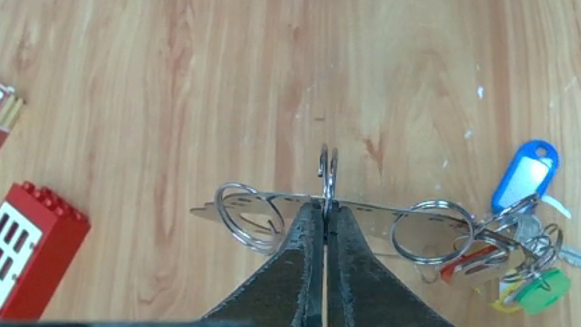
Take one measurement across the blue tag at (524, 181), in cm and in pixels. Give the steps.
Physical size: about 3.8 cm
Opposite edges: (512, 204), (547, 142)
Apparent size = sqrt((547 - 512)^2 + (204 - 142)^2) = 71 px
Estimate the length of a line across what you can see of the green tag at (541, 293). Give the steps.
Physical size: about 2.6 cm
Opposite edges: (523, 307), (565, 276)
Apparent size = sqrt((565 - 523)^2 + (307 - 276)^2) = 52 px
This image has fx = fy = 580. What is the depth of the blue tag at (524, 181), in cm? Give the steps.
Distance from the camera = focal length * physical size / apparent size = 580 * 3.8 / 71 = 31.0 cm
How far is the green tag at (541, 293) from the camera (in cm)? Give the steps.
Distance from the camera = focal length * physical size / apparent size = 580 * 2.6 / 52 = 29.0 cm
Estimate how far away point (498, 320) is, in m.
0.292
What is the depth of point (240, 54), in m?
0.422
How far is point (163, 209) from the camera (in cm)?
40.6
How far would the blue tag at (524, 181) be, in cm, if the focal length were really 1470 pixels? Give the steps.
Distance from the camera = focal length * physical size / apparent size = 1470 * 3.8 / 71 = 78.7 cm
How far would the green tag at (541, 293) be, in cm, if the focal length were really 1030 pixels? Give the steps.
Distance from the camera = focal length * physical size / apparent size = 1030 * 2.6 / 52 = 51.5 cm
